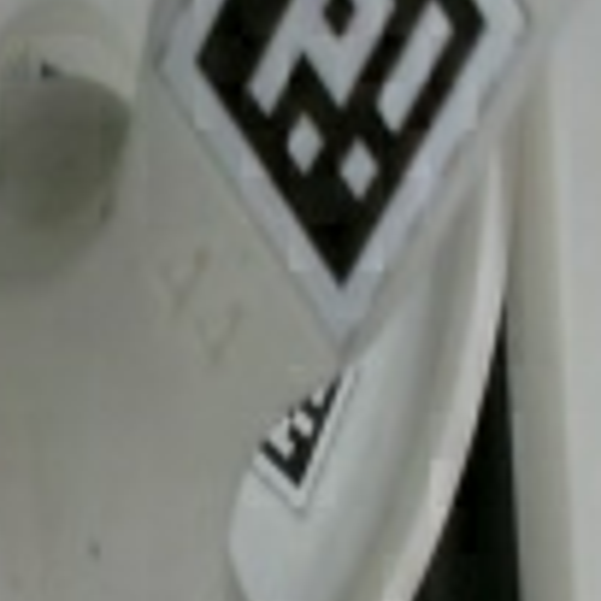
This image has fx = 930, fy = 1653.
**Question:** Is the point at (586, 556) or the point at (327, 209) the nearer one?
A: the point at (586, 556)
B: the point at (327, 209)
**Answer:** B

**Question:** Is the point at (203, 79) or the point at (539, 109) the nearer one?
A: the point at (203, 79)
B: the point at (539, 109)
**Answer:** A

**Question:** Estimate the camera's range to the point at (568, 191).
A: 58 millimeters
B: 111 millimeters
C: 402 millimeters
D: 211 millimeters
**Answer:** D

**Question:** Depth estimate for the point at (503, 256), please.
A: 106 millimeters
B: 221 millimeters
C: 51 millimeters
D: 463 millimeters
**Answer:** B

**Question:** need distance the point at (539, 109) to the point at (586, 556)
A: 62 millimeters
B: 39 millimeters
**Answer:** A

